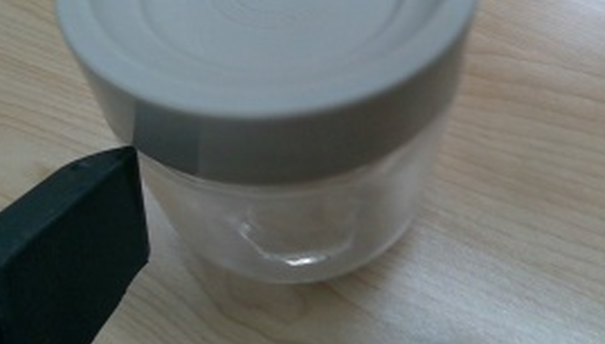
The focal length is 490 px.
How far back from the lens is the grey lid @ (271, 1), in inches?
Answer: 4 in
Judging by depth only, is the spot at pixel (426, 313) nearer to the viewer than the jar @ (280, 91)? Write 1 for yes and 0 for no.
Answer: 0
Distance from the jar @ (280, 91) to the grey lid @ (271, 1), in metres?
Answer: 0.03 m
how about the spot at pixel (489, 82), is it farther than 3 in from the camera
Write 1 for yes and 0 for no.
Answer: 1
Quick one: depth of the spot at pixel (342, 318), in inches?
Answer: 6 in
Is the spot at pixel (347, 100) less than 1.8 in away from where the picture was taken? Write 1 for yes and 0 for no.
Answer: 0
